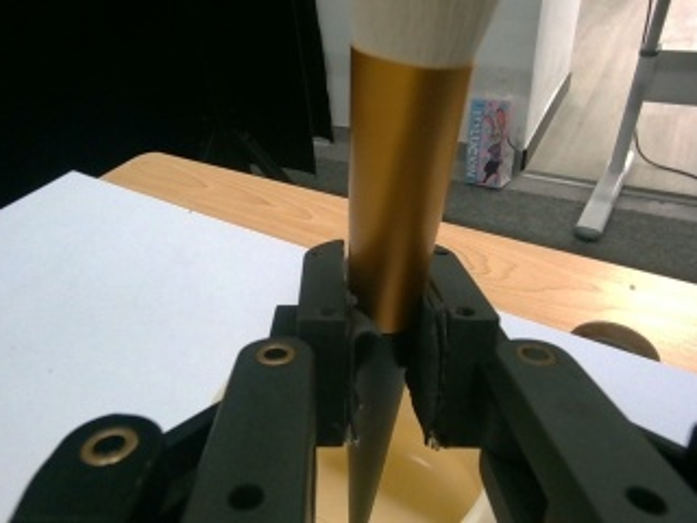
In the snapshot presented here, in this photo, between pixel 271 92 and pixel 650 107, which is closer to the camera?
pixel 271 92

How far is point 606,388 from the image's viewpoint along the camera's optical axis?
24.5cm

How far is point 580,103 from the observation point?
195.7 cm

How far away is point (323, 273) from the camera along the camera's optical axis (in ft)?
0.305

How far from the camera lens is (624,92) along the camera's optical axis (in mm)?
2004

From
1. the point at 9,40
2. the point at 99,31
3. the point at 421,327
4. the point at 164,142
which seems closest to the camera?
the point at 421,327

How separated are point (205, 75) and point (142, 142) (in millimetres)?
273

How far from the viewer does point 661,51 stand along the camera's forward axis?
125.7 cm

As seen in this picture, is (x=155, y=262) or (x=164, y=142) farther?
(x=164, y=142)

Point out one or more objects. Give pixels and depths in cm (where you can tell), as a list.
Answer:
- cup [438,484]
- gold ferrule [406,186]: 7.0 cm

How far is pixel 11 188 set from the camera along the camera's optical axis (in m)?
0.993

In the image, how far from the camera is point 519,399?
0.210ft

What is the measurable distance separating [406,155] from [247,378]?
0.125 ft

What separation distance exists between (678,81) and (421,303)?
5.088 feet

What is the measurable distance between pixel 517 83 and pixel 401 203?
61.10 inches

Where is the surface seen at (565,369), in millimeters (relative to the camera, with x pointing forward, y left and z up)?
(69, -31, -16)

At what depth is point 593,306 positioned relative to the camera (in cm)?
31.8

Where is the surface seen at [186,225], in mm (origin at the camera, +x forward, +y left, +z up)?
(410, 142, 31)
